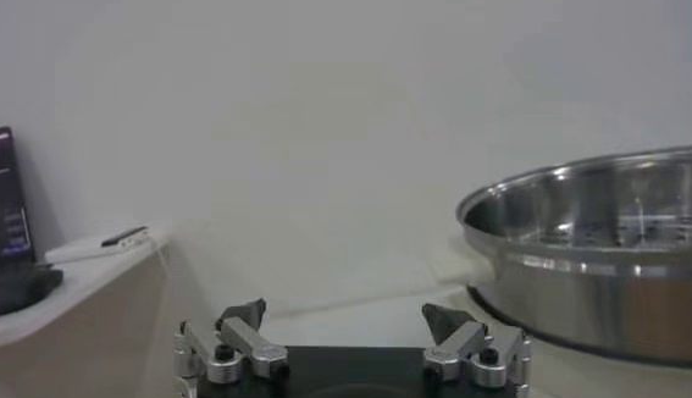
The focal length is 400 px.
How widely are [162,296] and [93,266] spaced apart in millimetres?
189

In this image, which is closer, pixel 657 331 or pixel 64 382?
pixel 657 331

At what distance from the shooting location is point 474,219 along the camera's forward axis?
0.43 metres

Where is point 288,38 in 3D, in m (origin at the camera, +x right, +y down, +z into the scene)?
(-0.096, -0.267, 0.671)

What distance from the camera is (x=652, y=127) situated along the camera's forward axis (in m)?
0.65

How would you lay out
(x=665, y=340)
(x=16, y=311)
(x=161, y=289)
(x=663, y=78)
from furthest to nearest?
(x=161, y=289), (x=663, y=78), (x=16, y=311), (x=665, y=340)

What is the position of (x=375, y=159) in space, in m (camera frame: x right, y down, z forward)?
(0.050, -0.068, 0.696)

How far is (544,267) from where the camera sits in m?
0.28

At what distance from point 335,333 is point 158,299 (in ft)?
1.20

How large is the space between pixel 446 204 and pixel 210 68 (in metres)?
0.47

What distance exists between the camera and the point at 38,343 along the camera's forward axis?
0.80m

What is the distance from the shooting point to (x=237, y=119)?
696 mm

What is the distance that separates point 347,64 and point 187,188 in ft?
1.18

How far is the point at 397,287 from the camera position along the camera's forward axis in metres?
0.73

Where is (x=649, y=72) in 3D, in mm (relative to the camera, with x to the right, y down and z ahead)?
(465, -193, 632)

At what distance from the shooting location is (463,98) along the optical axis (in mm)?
673

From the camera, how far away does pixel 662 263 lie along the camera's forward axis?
234mm

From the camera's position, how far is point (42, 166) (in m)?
0.73

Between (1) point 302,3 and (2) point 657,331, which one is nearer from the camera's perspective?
(2) point 657,331

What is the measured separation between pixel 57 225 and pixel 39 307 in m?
0.36

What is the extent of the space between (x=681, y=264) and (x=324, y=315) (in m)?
0.57

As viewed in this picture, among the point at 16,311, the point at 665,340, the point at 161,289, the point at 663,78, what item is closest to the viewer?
the point at 665,340
